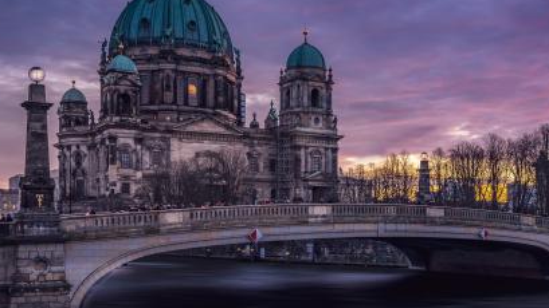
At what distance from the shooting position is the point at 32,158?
30621 mm

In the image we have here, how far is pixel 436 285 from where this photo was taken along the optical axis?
4880 cm

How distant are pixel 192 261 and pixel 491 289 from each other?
36369 mm

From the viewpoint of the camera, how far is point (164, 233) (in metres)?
31.8

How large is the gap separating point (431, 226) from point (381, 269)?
74.8 ft

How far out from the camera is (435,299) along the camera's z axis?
41309mm

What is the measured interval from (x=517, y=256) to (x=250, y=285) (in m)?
17.5

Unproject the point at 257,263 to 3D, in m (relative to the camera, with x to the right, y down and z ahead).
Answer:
(-1.52, 9.62, 72.51)

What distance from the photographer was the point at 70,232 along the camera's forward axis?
29605 mm

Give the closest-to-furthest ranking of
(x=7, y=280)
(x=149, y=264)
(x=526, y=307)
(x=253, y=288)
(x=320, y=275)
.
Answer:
(x=7, y=280), (x=526, y=307), (x=253, y=288), (x=320, y=275), (x=149, y=264)

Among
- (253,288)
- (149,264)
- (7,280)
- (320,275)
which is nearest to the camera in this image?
(7,280)

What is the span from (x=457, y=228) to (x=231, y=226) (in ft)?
44.3

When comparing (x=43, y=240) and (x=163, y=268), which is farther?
(x=163, y=268)

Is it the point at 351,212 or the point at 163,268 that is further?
the point at 163,268

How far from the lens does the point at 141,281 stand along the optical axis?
2052 inches

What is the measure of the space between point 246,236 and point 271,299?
9.00m

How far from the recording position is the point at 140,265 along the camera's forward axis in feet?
231

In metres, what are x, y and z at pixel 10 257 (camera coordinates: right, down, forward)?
(-8.99, 3.54, 28.54)

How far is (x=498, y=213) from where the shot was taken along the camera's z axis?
43449 millimetres

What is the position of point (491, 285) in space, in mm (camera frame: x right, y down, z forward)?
(12942, 7877, 48417)

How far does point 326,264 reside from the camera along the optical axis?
6895cm

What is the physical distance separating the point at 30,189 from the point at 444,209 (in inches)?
821

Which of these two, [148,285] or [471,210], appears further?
[148,285]
